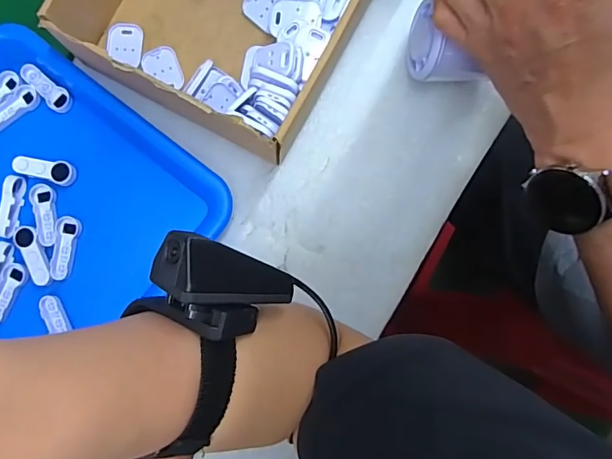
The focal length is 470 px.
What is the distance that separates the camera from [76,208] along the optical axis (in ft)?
1.198

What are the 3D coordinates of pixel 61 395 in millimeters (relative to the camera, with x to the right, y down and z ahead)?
(-84, 57, 150)

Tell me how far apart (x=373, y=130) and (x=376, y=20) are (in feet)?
0.305

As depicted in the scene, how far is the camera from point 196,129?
1.259 feet

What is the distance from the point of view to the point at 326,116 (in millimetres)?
389

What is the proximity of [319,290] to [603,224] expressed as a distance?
185 mm

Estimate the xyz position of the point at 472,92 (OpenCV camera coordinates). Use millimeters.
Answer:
(130, -109, 401)

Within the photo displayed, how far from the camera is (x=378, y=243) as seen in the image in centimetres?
37.4

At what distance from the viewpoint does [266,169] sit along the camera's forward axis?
38.3cm

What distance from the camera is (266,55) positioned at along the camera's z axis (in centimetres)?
36.6

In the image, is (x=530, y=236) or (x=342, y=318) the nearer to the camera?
(x=342, y=318)

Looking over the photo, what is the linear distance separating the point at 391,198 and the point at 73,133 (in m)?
0.266

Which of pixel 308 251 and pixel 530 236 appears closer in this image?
pixel 308 251

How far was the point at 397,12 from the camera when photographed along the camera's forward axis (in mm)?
400

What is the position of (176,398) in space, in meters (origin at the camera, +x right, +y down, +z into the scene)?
(-0.055, 0.072, 0.192)

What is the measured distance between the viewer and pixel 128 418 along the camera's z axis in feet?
0.557

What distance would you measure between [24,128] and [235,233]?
200 millimetres

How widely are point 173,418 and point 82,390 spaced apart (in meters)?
0.048

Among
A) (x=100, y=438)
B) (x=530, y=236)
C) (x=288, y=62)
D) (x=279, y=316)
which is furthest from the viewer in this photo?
(x=530, y=236)

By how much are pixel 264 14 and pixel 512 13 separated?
7.63 inches

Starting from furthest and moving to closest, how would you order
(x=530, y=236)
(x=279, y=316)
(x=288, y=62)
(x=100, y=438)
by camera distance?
(x=530, y=236) → (x=288, y=62) → (x=279, y=316) → (x=100, y=438)

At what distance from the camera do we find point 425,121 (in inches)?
15.38
